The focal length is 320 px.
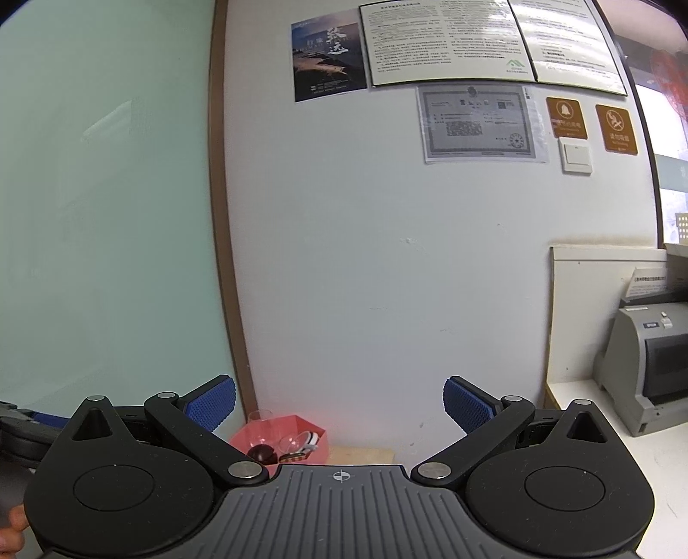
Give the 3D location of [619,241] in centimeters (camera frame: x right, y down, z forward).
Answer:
(69.4, -15.4, 58.3)

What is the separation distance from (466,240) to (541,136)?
330 millimetres

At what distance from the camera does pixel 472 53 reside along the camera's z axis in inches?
22.08

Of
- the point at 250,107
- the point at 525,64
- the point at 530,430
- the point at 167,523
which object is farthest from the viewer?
the point at 250,107

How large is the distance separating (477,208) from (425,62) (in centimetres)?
38.6

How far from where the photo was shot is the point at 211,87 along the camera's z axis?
2.311 feet

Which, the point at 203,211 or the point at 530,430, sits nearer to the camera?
the point at 530,430

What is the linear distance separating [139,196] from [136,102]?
22.4 centimetres

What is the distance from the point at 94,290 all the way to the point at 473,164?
2.704 feet

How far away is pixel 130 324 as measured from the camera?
54.1 cm

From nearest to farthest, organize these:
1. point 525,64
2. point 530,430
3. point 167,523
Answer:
point 167,523, point 530,430, point 525,64

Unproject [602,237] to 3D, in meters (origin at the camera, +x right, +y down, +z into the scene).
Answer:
(0.635, -0.159, 0.596)

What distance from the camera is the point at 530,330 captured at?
0.693m

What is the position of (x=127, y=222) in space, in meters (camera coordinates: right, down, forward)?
(-0.436, -0.161, 0.527)

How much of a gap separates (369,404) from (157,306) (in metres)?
0.573

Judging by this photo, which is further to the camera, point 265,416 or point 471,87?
point 265,416

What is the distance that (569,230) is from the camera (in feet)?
2.030

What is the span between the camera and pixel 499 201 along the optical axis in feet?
2.137

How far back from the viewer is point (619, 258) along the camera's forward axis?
23.17 inches

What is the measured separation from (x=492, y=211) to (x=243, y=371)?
77.1cm

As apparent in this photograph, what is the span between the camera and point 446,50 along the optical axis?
0.576m

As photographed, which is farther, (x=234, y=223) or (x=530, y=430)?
(x=234, y=223)

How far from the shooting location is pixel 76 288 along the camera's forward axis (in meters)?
0.418
